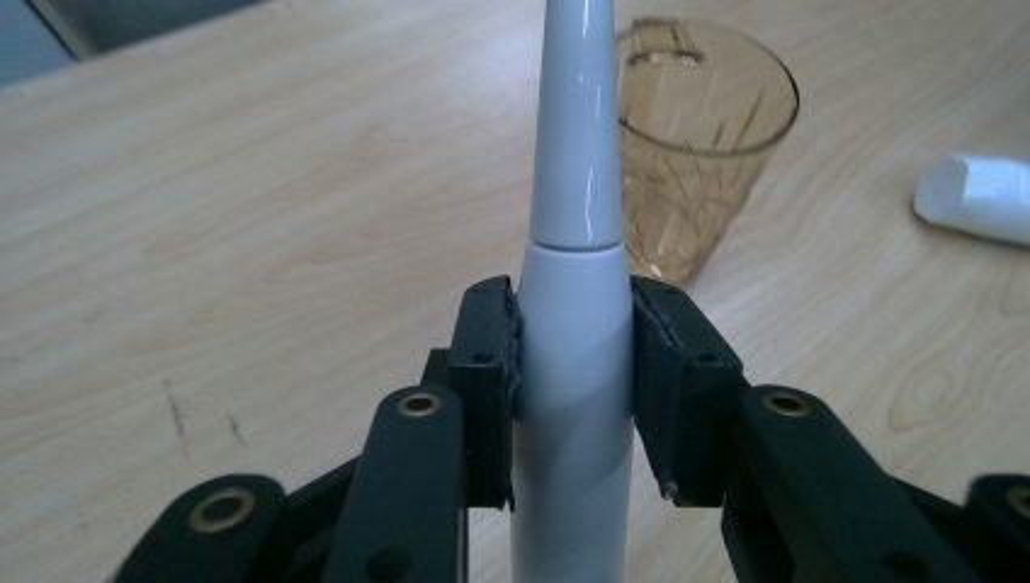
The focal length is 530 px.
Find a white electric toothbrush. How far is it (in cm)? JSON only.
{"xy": [574, 426], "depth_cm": 9.4}
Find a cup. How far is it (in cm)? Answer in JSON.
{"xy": [710, 103], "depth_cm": 23.9}
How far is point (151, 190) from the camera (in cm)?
29.8
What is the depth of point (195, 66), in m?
0.350
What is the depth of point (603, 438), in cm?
9.6
